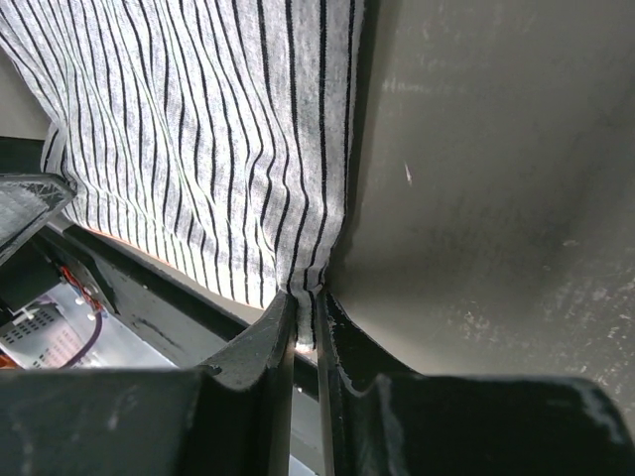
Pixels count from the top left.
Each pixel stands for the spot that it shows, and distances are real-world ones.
How far do you reckon the point at (41, 101) is from the point at (531, 134)?

193 millimetres

Distance from camera: which is greater, the point at (531, 134) or the point at (173, 115)?

the point at (173, 115)

Roughly how far is the point at (184, 153) from the point at (235, 234) in the actual scene?

33 millimetres

Give me the range from the camera to the point at (271, 56).

90 millimetres

